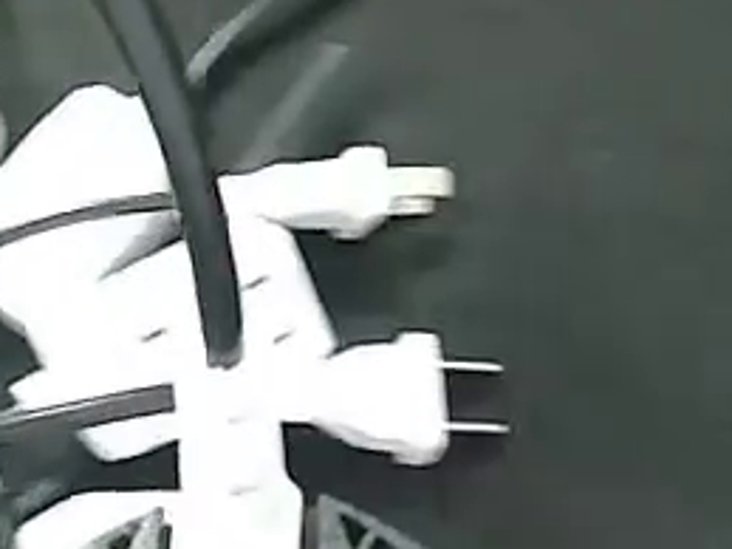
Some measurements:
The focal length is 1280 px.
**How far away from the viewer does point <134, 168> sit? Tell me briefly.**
Somewhere near 25.3 centimeters.

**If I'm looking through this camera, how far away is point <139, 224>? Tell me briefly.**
23.9 centimeters or so.

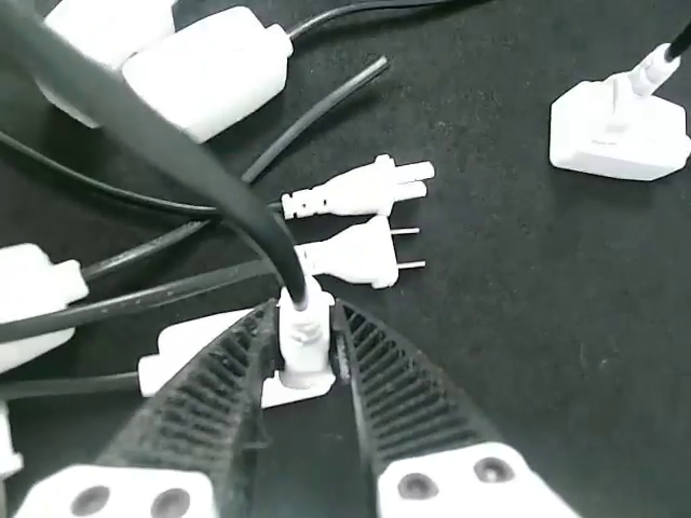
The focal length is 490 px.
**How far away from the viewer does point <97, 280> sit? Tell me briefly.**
Somewhere near 15.8 centimeters.

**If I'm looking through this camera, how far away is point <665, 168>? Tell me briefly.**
19.2 centimeters or so.

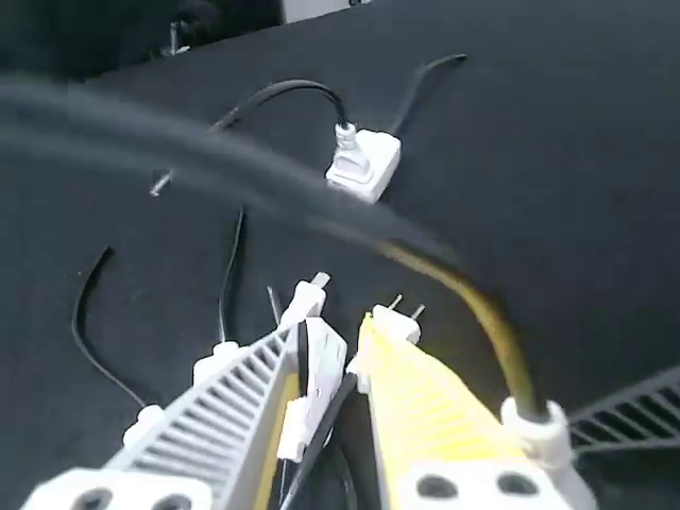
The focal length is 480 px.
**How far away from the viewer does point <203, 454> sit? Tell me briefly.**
Somewhere near 8.1 centimeters.

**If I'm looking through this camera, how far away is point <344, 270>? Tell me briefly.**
25.5 centimeters or so.

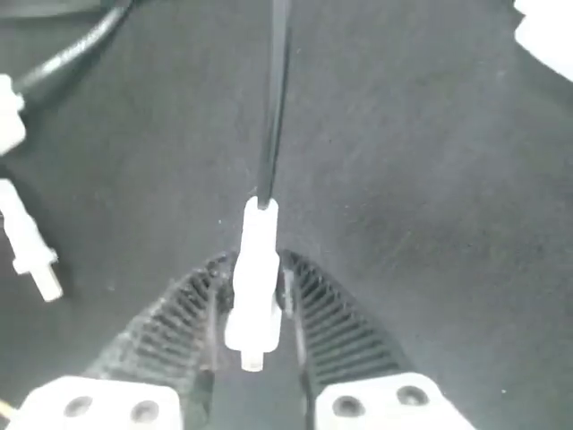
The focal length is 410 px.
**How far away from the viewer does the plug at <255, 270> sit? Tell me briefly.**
Somewhere near 11.9 centimeters.

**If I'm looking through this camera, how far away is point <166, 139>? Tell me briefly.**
17.3 centimeters or so.

